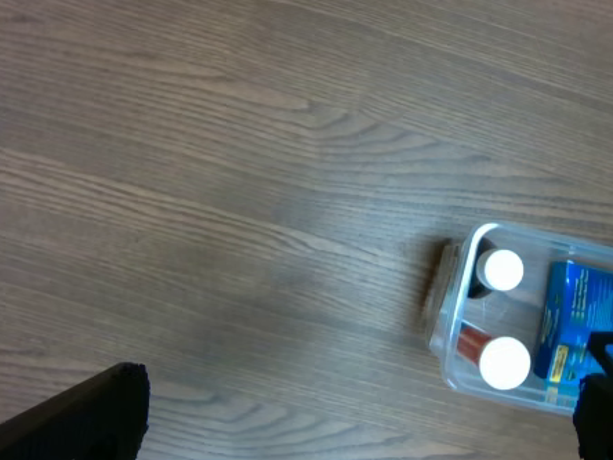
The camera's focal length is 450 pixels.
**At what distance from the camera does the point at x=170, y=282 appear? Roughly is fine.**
Its depth is about 42 cm.

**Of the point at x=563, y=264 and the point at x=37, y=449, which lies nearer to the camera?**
The point at x=37, y=449, it seems.

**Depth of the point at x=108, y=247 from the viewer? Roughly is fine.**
About 42 cm.

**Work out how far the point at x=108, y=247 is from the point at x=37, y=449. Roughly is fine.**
approx 37 cm

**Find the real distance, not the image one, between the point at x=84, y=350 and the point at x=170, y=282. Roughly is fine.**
Around 9 cm.

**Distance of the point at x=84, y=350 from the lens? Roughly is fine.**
Estimated at 41 cm.

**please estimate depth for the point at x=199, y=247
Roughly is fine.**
Around 42 cm.

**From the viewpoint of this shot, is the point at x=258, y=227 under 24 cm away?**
no

